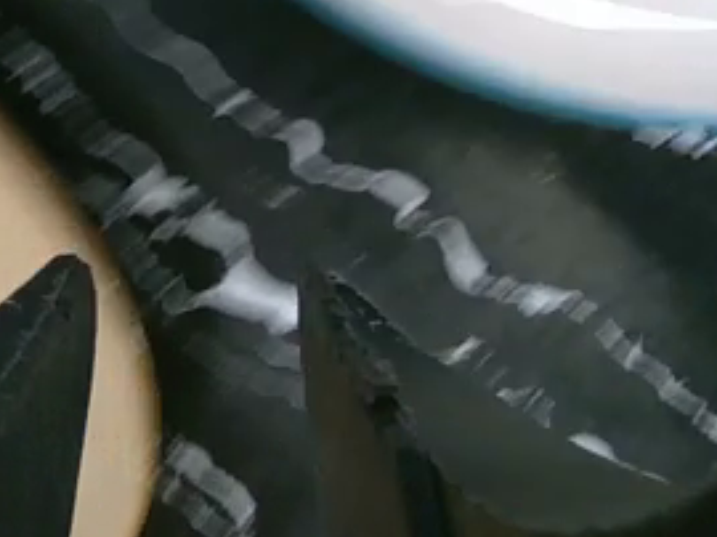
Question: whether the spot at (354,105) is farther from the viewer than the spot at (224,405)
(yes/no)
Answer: no

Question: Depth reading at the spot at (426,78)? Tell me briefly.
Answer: The spot at (426,78) appears at a camera distance of 19.7 cm.

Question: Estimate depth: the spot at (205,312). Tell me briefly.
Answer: The distance between the lens and the spot at (205,312) is 23.1 cm.

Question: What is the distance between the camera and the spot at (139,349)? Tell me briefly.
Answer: Along the camera's viewing axis, the spot at (139,349) is 23.0 cm out.

